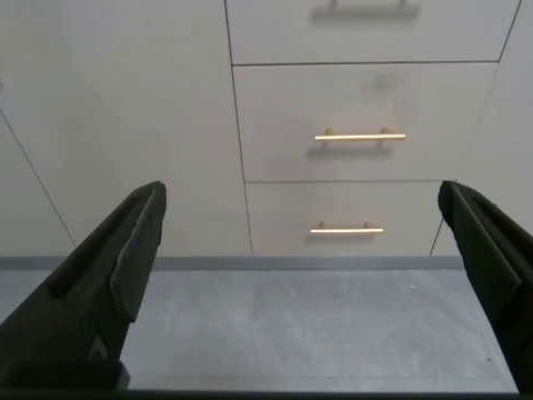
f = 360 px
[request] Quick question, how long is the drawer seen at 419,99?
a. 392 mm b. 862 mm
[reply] a
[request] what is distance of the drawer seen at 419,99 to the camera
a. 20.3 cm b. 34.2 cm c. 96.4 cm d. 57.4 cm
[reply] d
